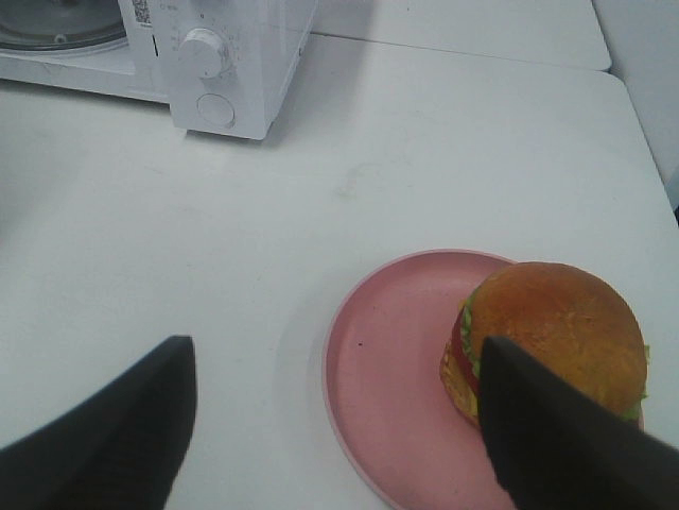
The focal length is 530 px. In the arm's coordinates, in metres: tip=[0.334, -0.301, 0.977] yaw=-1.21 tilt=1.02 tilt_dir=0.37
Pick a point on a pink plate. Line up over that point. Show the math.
Pink plate: pixel (386, 393)
Spot straight below the gripper: below the picture
Error right in the picture: about 0.038 m
Error up in the picture: about 0.088 m
Picture right, in the arm's axes = (cos(yaw), sin(yaw)) = (cos(-1.21), sin(-1.21)) = (0.353, -0.936)
Picture up, in the arm's axes = (-sin(yaw), cos(yaw)) = (0.936, 0.353)
Move = error right * picture right + error up * picture up = 0.038 * (0.353, -0.936) + 0.088 * (0.936, 0.353) = (0.096, -0.005) m
Target = tip + move = (0.334, -0.301) + (0.096, -0.005) = (0.430, -0.306) m
Distance to move = sqrt(0.096^2 + (-0.005)^2) = 0.096 m
Already lined up (within 0.02 m)? 0.096 >= 0.02, so no
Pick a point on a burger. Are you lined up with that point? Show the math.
Burger: pixel (552, 324)
Spot straight below the gripper: below the picture
Error right in the picture: about 0.125 m
Error up in the picture: about 0.095 m
Picture right, in the arm's axes = (cos(yaw), sin(yaw)) = (cos(-1.21), sin(-1.21)) = (0.353, -0.936)
Picture up, in the arm's axes = (-sin(yaw), cos(yaw)) = (0.936, 0.353)
Move = error right * picture right + error up * picture up = 0.125 * (0.353, -0.936) + 0.095 * (0.936, 0.353) = (0.133, -0.083) m
Target = tip + move = (0.334, -0.301) + (0.133, -0.083) = (0.467, -0.384) m
Distance to move = sqrt(0.133^2 + (-0.083)^2) = 0.157 m
Lined up (within 0.02 m)? 0.157 >= 0.02, so no
